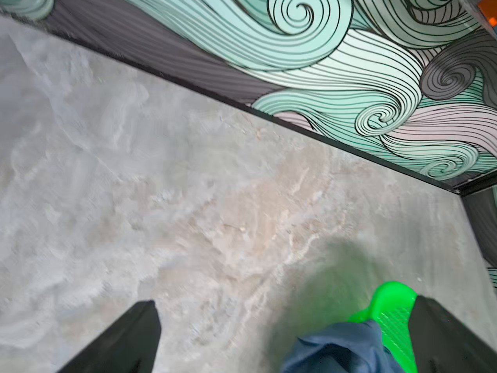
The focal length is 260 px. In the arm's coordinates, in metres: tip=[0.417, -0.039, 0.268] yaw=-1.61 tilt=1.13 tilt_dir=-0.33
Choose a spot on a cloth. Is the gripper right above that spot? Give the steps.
Cloth: pixel (341, 358)
Going straight down, the gripper lands at: (156, 331)
Error right in the picture ≈ 0.194 m
Error up in the picture ≈ -0.023 m
Picture right, in the arm's axes = (cos(yaw), sin(yaw)) = (cos(-1.61), sin(-1.61)) = (-0.039, -0.999)
Picture up, in the arm's axes = (-sin(yaw), cos(yaw)) = (0.999, -0.039)
Move = error right × picture right + error up × picture up = 0.194 × (-0.039, -0.999) + (-0.023) × (0.999, -0.039) = (-0.031, -0.193) m
Goal = tip + move = (0.417, -0.039) + (-0.031, -0.193) = (0.386, -0.232) m
Length of the move = √((-0.031)² + (-0.193)²) = 0.195 m
Lined up (within 0.02 m)? 0.195 ≥ 0.02, so no
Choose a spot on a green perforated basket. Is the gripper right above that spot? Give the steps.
Green perforated basket: pixel (394, 297)
Going straight down, the gripper lands at: (156, 331)
Error right in the picture ≈ 0.313 m
Error up in the picture ≈ 0.043 m
Picture right, in the arm's axes = (cos(yaw), sin(yaw)) = (cos(-1.61), sin(-1.61)) = (-0.039, -0.999)
Picture up, in the arm's axes = (-sin(yaw), cos(yaw)) = (0.999, -0.039)
Move = error right × picture right + error up × picture up = 0.313 × (-0.039, -0.999) + 0.043 × (0.999, -0.039) = (0.031, -0.314) m
Goal = tip + move = (0.417, -0.039) + (0.031, -0.314) = (0.448, -0.353) m
Length of the move = √(0.031² + (-0.314)²) = 0.316 m
Lined up (within 0.02 m)? 0.316 ≥ 0.02, so no
